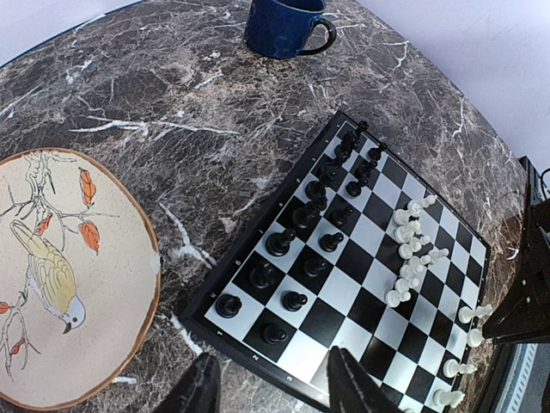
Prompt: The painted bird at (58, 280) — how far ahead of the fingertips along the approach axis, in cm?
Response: 7.8 cm.

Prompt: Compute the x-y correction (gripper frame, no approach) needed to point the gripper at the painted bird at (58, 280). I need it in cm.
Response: 16.0 cm left; 3.5 cm down.

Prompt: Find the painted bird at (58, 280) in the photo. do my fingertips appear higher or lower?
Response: Lower.

